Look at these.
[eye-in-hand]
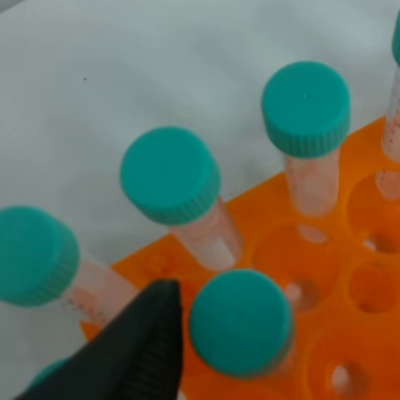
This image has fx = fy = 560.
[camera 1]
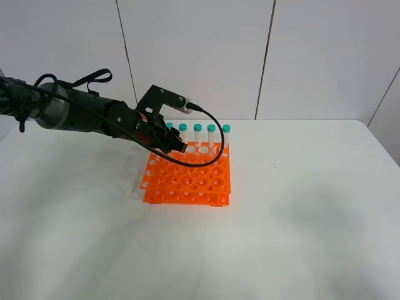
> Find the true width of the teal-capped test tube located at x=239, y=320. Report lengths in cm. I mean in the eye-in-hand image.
2 cm
